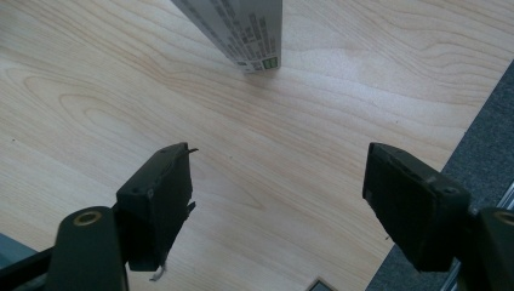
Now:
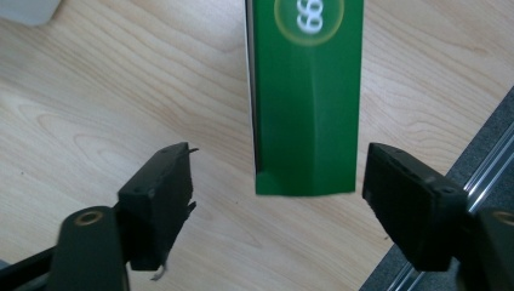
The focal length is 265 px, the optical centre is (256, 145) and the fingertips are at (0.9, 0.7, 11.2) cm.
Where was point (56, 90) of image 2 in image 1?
[39, 50]
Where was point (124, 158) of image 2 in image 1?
[109, 116]
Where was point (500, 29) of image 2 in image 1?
out of view
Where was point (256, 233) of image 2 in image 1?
[256, 192]
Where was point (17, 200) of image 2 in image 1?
[11, 169]
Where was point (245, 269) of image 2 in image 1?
[248, 236]
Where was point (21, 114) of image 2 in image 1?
[8, 78]
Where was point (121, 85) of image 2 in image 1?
[100, 37]
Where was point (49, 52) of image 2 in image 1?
[29, 11]
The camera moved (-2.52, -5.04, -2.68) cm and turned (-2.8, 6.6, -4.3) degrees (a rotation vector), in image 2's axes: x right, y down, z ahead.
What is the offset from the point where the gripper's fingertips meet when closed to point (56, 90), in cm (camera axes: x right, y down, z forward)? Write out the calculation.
Match in image 1: (39, 50)
Lens distortion: small
Corrected for the turn = (39, 50) rotated by (2.8, -6.6, 4.3) degrees = (-14, 4)
Shift in y = 4 − 90 = -86 px
Pixels from centre = 4 − 145 = -141 px
Depth = (focal length × move down − pixels from centre × move ahead) / shift = (265 × (-5.04) − (-141) × (-2.68)) / (-86) = (-1335.6 − 377.88) / (-86) = -1713.48 / (-86) = 19.9 cm
Right of the camera ≈ -15.2 cm
Down from the camera ≈ -4.2 cm
From the fingertips = (right, down, depth) − fingertips = (-15.2, -4.2, 19.9) − (0.9, 0.7, 11.2) = (-16.1, -4.9, 8.7) cm
Would closing now pinch that exact spot? no
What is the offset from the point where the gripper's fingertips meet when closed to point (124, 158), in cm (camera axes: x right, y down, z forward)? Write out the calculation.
Match in image 1: (109, 116)
Lens distortion: small
Corrected for the turn = (109, 116) rotated by (2.8, -6.6, 4.3) degrees = (68, 87)
Shift in y = 87 − 158 = -71 px
Pixels from centre = 87 − 145 = -58 px
Depth = (focal length × move down − pixels from centre × move ahead) / shift = (265 × (-5.04) − (-58) × (-2.68)) / (-71) = (-1335.6 − 155.44) / (-71) = -1491.04 / (-71) = 21.0 cm
Right of the camera = (x − centre x) × depth / focal length = (124 − 256) × 21.0 / 265 = -10.5 cm
Down from the camera = (y − centre y) × depth / focal length = (158 − 145) × 21.0 / 265 = 1.0 cm
From the fingertips = (right, down, depth) − fingertips = (-10.5, 1.0, 21.0) − (0.9, 0.7, 11.2) = (-11.4, 0.3, 9.8) cm
Would closing now pinch that exact spot? no
